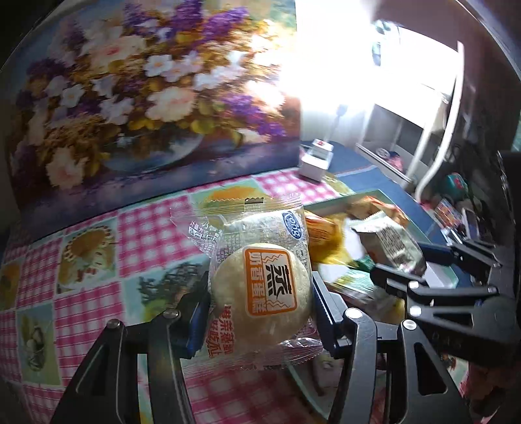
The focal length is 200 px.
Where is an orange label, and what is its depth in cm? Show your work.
Pixel: (270, 281)
Edges: (268, 248), (272, 313)
Size in the image = √((272 - 268)² + (313 - 248)²) = 65 px
Real size ≈ 2.8 cm
Distance = focal length × real size / size in the image = 200 × 2.8 / 65 = 8.6 cm
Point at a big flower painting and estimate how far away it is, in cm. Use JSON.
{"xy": [134, 100], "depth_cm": 21.1}
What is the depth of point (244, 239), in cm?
9.3
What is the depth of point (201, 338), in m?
0.07
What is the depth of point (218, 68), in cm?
24.3
